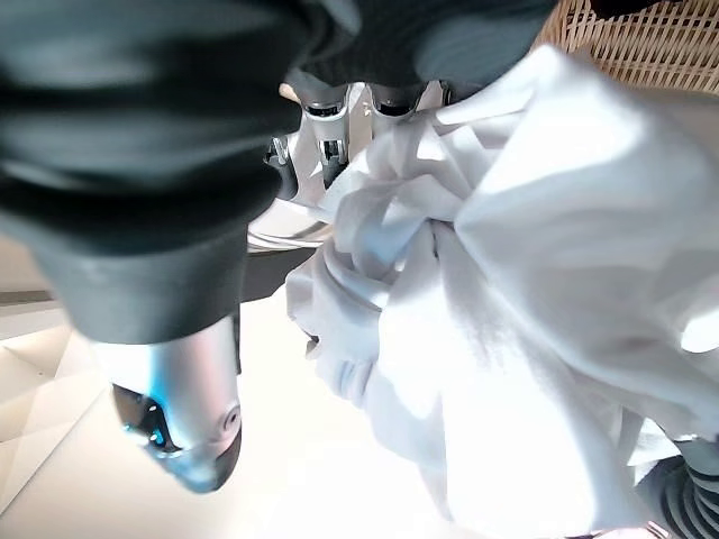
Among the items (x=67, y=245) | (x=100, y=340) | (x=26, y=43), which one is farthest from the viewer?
(x=100, y=340)

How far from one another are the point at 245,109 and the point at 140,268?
0.130 feet

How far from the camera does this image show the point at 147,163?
6.3 cm

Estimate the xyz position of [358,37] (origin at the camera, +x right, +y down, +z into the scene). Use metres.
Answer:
(0.003, -0.052, 0.074)

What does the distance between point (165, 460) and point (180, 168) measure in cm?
10.1

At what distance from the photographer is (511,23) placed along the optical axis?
0.263 feet

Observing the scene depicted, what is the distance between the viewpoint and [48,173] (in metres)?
0.063

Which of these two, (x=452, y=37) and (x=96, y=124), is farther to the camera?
(x=452, y=37)

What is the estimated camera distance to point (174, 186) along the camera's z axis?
6.9 centimetres

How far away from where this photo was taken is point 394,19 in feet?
0.231

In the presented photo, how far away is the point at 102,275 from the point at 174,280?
1.4 cm

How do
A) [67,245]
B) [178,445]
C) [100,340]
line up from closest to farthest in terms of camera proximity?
[67,245], [100,340], [178,445]

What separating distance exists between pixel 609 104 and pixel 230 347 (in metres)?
0.121

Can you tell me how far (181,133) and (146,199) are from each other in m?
0.016

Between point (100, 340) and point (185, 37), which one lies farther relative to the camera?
point (100, 340)

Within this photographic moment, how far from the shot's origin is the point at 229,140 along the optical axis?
66mm

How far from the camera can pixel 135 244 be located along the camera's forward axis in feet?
0.231

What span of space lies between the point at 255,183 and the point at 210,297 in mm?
31

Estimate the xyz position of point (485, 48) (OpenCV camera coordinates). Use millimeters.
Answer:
(35, -59, 87)

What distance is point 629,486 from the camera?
87 millimetres

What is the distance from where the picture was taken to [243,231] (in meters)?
0.084

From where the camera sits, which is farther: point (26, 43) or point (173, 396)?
point (173, 396)

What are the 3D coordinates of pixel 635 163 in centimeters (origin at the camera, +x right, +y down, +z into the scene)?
(7.4, -3.1, 9.0)
